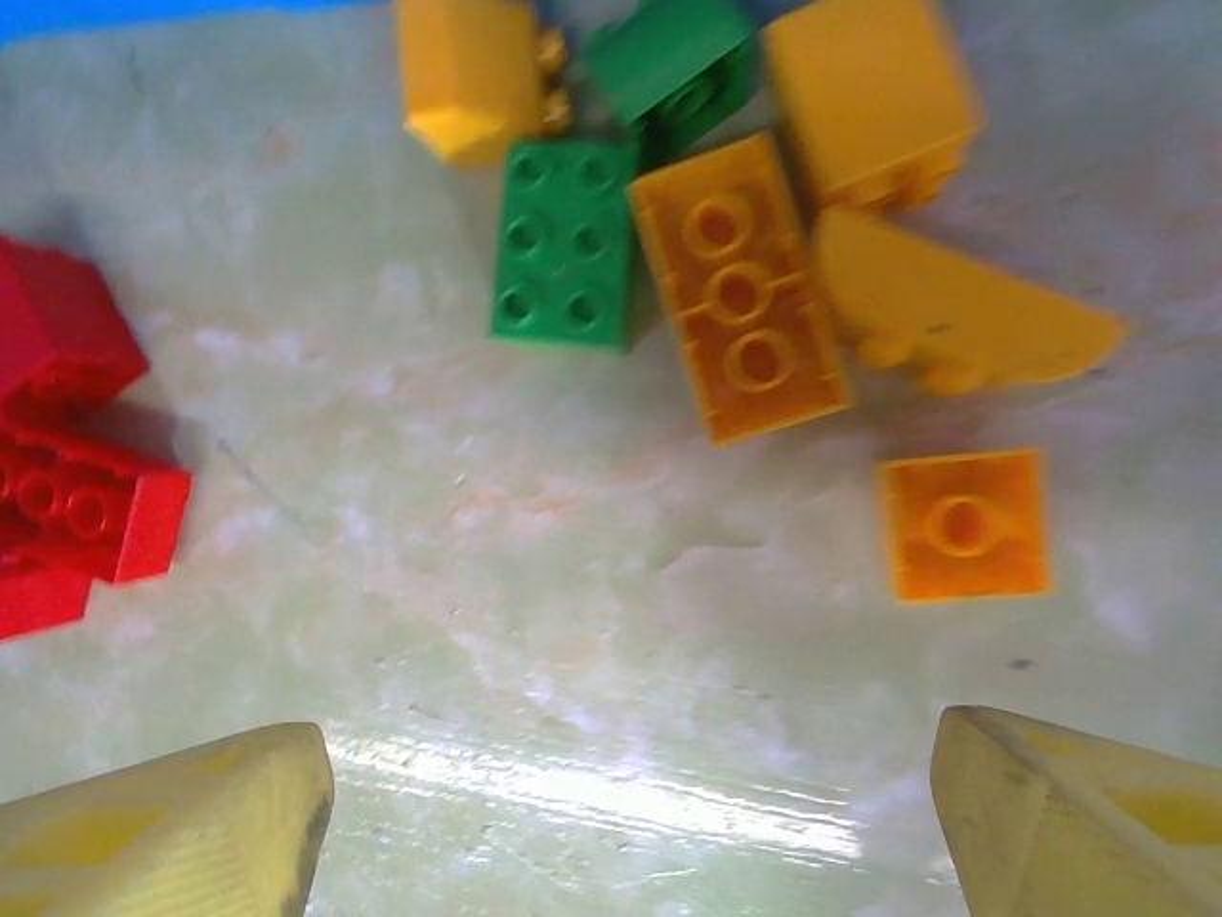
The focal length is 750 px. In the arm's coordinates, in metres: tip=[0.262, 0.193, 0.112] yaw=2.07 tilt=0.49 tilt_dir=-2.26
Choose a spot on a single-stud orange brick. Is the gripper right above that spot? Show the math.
Single-stud orange brick: at (965, 514)
Going straight down, the gripper lands at: (702, 606)
Offset right in the picture ≈ 0.059 m
Offset up in the picture ≈ 0.023 m
Picture right, in the arm's axes = (cos(yaw), sin(yaw)) = (cos(2.07), sin(2.07)) = (-0.479, 0.878)
Picture up, in the arm's axes = (-sin(yaw), cos(yaw)) = (-0.878, -0.479)
Move = offset right * picture right + offset up * picture up = 0.059 * (-0.479, 0.878) + 0.023 * (-0.878, -0.479) = (-0.048, 0.041) m
New position = tip + move = (0.262, 0.193) + (-0.048, 0.041) = (0.214, 0.234) m
Distance to move = sqrt((-0.048)^2 + 0.041^2) = 0.063 m
Lined up (within 0.02 m)? 0.063 >= 0.02, so no
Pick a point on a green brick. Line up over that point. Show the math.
Green brick: at (566, 220)
Going straight down, the gripper lands at: (702, 606)
Offset right in the picture ≈ -0.028 m
Offset up in the picture ≈ 0.094 m
Picture right, in the arm's axes = (cos(yaw), sin(yaw)) = (cos(2.07), sin(2.07)) = (-0.479, 0.878)
Picture up, in the arm's axes = (-sin(yaw), cos(yaw)) = (-0.878, -0.479)
Move = offset right * picture right + offset up * picture up = -0.028 * (-0.479, 0.878) + 0.094 * (-0.878, -0.479) = (-0.069, -0.070) m
New position = tip + move = (0.262, 0.193) + (-0.069, -0.070) = (0.193, 0.123) m
Distance to move = sqrt((-0.069)^2 + (-0.070)^2) = 0.098 m
Lined up already (within 0.02 m)? 0.098 >= 0.02, so no
